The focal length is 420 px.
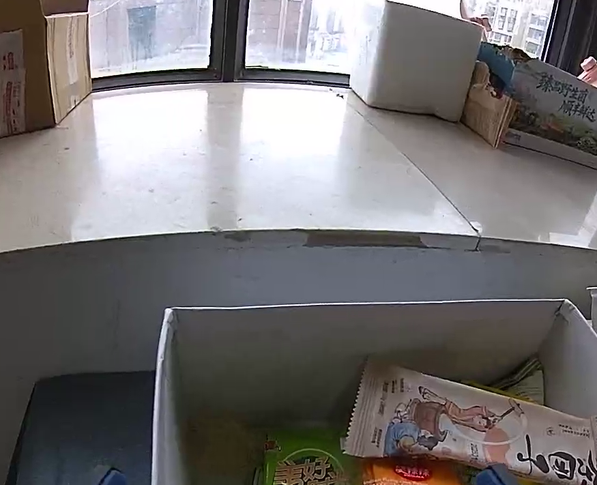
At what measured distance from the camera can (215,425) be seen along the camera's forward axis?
0.878 ft

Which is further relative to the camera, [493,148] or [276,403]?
[493,148]

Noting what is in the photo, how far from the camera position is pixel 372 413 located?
0.223m

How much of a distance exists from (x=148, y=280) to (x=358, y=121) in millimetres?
380

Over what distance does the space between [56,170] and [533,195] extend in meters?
0.508

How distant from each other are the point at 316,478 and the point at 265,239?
0.159m

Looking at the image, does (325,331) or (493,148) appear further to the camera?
(493,148)

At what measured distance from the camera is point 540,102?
0.577 meters

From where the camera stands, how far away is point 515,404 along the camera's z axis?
9.05 inches

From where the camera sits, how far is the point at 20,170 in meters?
0.368

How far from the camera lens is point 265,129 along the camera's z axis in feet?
1.575

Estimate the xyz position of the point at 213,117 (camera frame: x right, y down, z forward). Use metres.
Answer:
(-0.105, -0.162, 0.510)

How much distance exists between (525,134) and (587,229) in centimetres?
27.8

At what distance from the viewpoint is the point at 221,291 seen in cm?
29.9

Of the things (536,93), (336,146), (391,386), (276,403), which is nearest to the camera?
(391,386)

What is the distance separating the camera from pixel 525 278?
0.347 meters

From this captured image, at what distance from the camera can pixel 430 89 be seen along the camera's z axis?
24.51 inches

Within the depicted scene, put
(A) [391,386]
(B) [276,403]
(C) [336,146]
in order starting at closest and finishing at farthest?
(A) [391,386], (B) [276,403], (C) [336,146]

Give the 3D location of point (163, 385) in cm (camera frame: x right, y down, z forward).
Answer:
(-6.6, 6.6, 18.5)

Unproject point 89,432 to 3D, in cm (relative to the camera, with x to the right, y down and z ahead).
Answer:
(-16.5, 13.7, 27.0)

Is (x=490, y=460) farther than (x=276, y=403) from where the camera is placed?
No

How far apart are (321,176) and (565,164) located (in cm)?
51.6

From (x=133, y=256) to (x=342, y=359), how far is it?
0.156 meters
